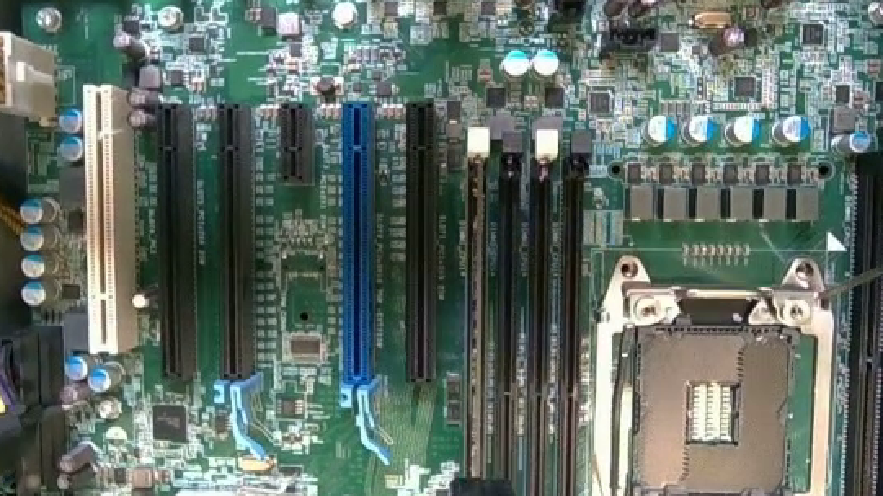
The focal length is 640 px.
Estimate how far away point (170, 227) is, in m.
0.211
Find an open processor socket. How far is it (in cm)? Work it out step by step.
Location: (710, 413)
Endpoints: (594, 416), (831, 418)
Apparent size = sqrt((831 - 594)^2 + (418 - 416)^2) = 237 px
Physical size ≈ 7.8 cm
Depth = focal length * physical size / apparent size = 640 * 7.8 / 237 = 21.1 cm
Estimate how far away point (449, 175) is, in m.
0.212
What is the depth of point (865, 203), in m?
0.200
